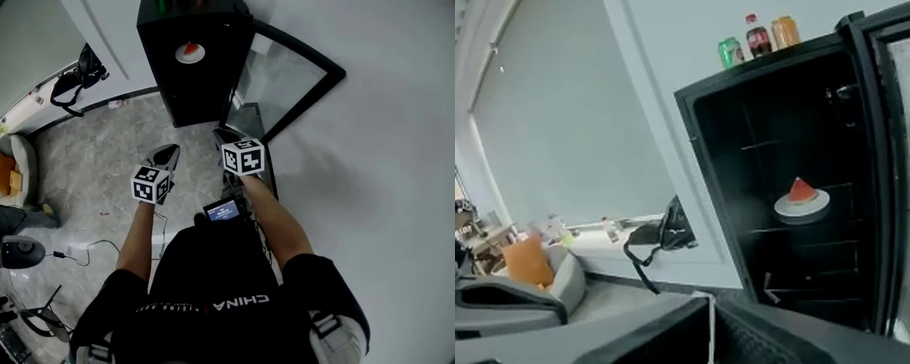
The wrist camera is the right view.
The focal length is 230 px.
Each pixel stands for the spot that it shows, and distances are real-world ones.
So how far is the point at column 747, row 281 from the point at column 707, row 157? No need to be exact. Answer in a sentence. The distance is about 0.4 m.
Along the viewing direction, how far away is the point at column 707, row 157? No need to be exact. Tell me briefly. Approximately 0.5 m.
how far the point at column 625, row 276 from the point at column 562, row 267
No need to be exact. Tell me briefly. Straight line: 0.8 m.
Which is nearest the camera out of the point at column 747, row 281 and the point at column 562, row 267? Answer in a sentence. The closer one is the point at column 747, row 281.
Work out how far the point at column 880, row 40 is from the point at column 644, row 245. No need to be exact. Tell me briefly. Best guess: 1.5 m.
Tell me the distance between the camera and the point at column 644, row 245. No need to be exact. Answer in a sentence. I'd say 1.5 m.
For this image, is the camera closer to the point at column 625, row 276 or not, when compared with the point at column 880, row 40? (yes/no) No
